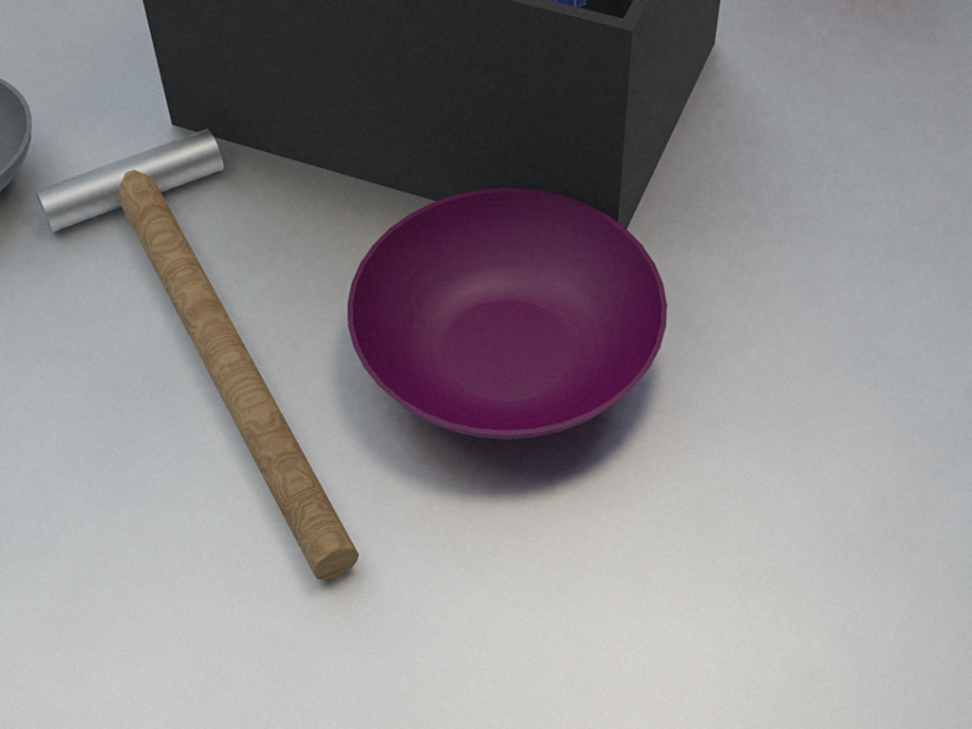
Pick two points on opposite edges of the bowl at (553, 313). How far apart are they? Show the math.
Actual size ≈ 17.3 cm
Endpoints: (347, 313), (666, 313)
Size in the image = 666 - 347 = 319 px
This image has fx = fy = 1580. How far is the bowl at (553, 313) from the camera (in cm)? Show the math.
Distance from the camera = focal length · actual size / size in the image = 1580 · 17.3 / 319 = 85.7 cm
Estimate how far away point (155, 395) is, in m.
0.881
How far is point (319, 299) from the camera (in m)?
0.922
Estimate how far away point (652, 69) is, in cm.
88.3
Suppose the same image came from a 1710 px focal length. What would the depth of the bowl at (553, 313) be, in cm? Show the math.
Distance from the camera = focal length · actual size / size in the image = 1710 · 17.3 / 319 = 92.7 cm
